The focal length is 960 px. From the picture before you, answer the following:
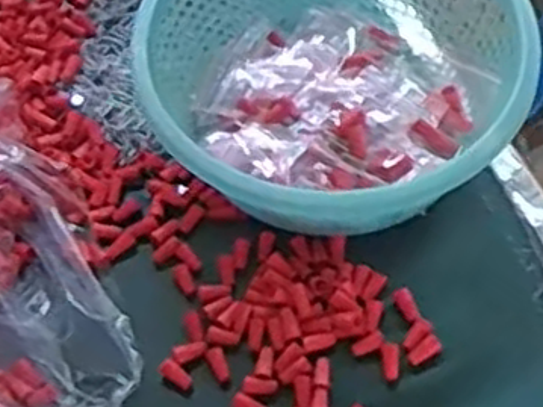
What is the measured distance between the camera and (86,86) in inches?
30.96

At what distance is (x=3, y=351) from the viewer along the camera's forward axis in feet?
2.183

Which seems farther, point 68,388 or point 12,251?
point 12,251

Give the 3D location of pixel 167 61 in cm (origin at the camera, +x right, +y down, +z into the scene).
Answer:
(-7.8, -10.6, 71.6)

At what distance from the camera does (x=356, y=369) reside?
641mm

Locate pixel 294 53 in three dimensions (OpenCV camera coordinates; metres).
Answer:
(0.017, -0.116, 0.744)

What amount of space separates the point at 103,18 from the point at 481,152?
15.09 inches

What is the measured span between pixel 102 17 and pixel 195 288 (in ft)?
0.945

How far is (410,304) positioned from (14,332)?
0.271 metres

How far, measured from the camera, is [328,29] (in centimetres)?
78.3

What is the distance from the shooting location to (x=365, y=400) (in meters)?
0.628

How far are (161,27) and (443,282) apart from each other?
275mm

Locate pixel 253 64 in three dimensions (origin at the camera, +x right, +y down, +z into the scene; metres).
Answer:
(-0.014, -0.107, 0.741)

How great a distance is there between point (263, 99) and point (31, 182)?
18.6 cm

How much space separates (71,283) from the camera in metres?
0.691

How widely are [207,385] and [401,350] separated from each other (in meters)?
0.131

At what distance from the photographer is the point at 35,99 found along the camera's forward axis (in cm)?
77.3

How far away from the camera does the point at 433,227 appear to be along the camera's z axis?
2.284 feet

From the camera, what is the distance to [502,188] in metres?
0.700
